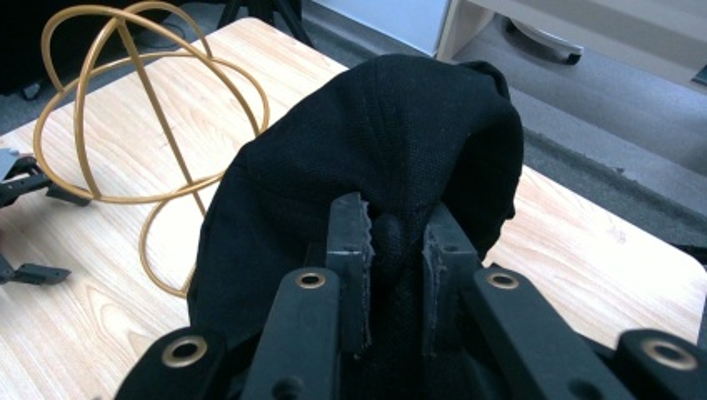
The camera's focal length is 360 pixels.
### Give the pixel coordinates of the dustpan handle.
can't see any dustpan handle

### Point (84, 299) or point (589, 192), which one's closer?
point (84, 299)

